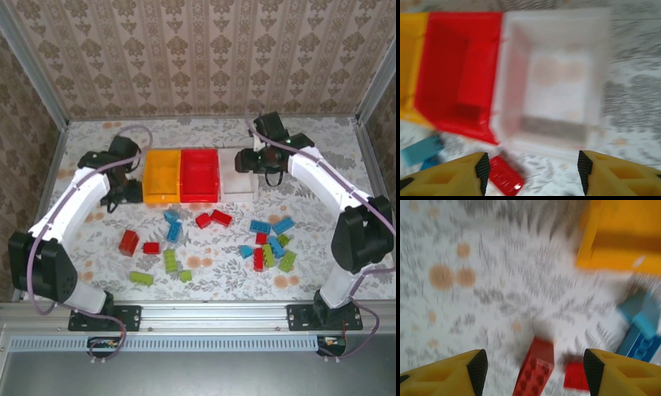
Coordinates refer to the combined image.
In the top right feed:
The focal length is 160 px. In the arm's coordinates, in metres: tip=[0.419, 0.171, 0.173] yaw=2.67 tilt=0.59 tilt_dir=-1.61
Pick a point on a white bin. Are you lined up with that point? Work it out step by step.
White bin: at (559, 81)
Spot straight below the gripper: (560, 130)
Error right in the picture ≈ 0.001 m
Error up in the picture ≈ 0.073 m
Picture right, in the arm's axes = (cos(yaw), sin(yaw)) = (cos(2.67), sin(2.67)) = (-0.891, 0.454)
Picture up, in the arm's axes = (-sin(yaw), cos(yaw)) = (-0.454, -0.891)
Move = error right × picture right + error up × picture up = 0.001 × (-0.891, 0.454) + 0.073 × (-0.454, -0.891) = (-0.034, -0.065) m
Goal = tip + move = (0.419, 0.171) + (-0.034, -0.065) = (0.385, 0.106) m
Length of the move = √((-0.034)² + (-0.065)²) = 0.073 m
Lined up (within 0.02 m)? 0.073 ≥ 0.02, so no
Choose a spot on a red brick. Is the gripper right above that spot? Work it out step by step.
Red brick: at (504, 175)
Spot straight below the gripper: (560, 130)
Error right in the picture ≈ -0.086 m
Error up in the picture ≈ -0.070 m
Picture right, in the arm's axes = (cos(yaw), sin(yaw)) = (cos(2.67), sin(2.67)) = (-0.891, 0.454)
Picture up, in the arm's axes = (-sin(yaw), cos(yaw)) = (-0.454, -0.891)
Move = error right × picture right + error up × picture up = -0.086 × (-0.891, 0.454) + (-0.070) × (-0.454, -0.891) = (0.108, 0.023) m
Goal = tip + move = (0.419, 0.171) + (0.108, 0.023) = (0.527, 0.194) m
Length of the move = √(0.108² + 0.023²) = 0.110 m
Lined up (within 0.02 m)? 0.110 ≥ 0.02, so no
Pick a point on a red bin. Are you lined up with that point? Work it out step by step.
Red bin: at (461, 69)
Spot straight below the gripper: (560, 130)
Error right in the picture ≈ -0.177 m
Error up in the picture ≈ 0.107 m
Picture right, in the arm's axes = (cos(yaw), sin(yaw)) = (cos(2.67), sin(2.67)) = (-0.891, 0.454)
Picture up, in the arm's axes = (-sin(yaw), cos(yaw)) = (-0.454, -0.891)
Move = error right × picture right + error up × picture up = -0.177 × (-0.891, 0.454) + 0.107 × (-0.454, -0.891) = (0.109, -0.176) m
Goal = tip + move = (0.419, 0.171) + (0.109, -0.176) = (0.528, -0.005) m
Length of the move = √(0.109² + (-0.176)²) = 0.207 m
Lined up (within 0.02 m)? 0.207 ≥ 0.02, so no
